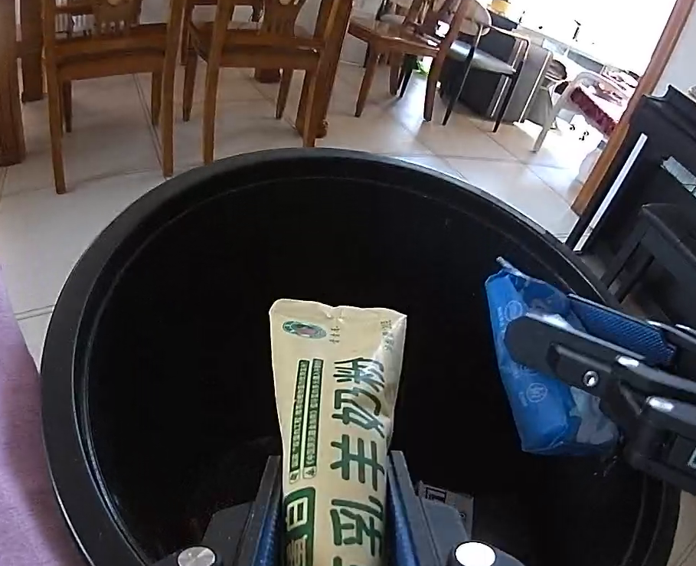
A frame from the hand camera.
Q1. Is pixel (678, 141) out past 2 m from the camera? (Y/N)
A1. N

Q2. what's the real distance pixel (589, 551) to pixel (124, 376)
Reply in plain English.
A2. Just about 0.216 m.

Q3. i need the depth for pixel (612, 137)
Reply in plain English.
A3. Pixel (612, 137) sits about 1.858 m away.

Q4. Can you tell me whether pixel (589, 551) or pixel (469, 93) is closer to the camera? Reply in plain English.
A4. It looks like pixel (589, 551) is nearer.

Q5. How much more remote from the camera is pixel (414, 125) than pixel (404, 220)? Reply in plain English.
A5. Pixel (414, 125) is farther by 2.144 m.

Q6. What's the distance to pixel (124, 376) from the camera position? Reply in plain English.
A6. It's 0.174 m away.

